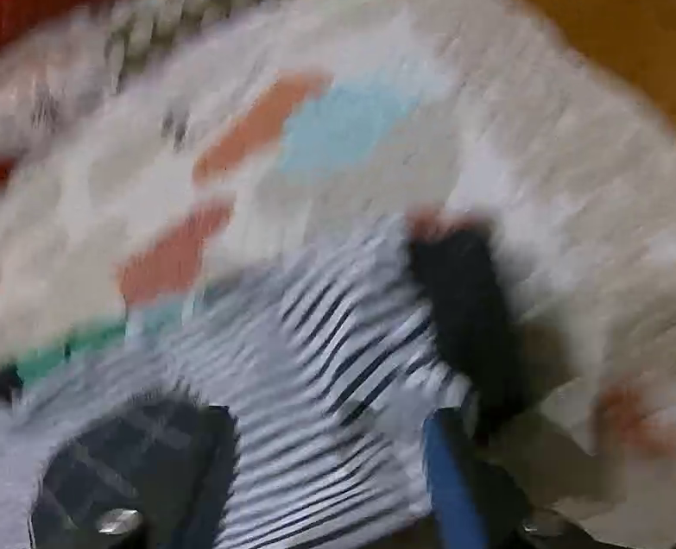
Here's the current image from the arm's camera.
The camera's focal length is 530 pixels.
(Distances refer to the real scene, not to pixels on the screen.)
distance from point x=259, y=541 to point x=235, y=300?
9.8cm.
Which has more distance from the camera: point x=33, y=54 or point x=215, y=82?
Point x=33, y=54.
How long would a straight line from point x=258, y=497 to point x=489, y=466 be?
8.9cm.
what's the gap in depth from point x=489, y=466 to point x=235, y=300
12.0cm.
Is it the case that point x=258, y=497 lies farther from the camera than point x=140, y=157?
No.
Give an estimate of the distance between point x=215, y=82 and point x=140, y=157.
10.6cm.
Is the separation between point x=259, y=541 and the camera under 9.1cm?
No.
